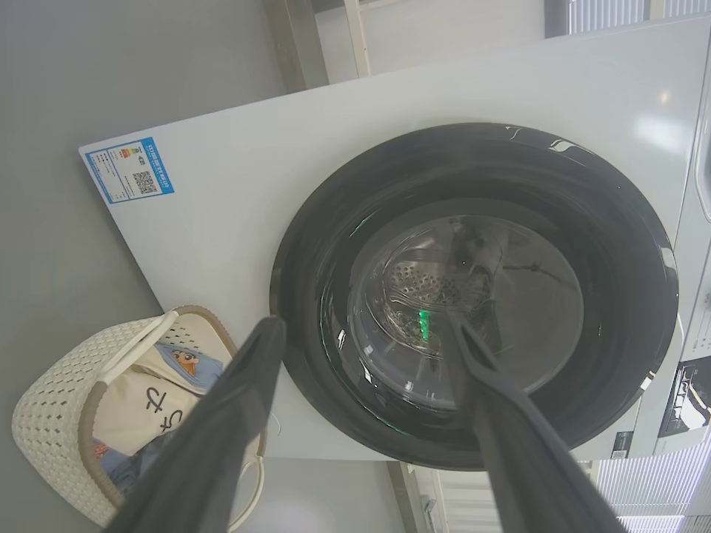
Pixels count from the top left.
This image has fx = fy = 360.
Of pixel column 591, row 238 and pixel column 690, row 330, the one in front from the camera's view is pixel column 591, row 238.
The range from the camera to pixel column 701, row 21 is 12.2 in.
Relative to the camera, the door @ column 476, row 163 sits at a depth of 14.1 in.
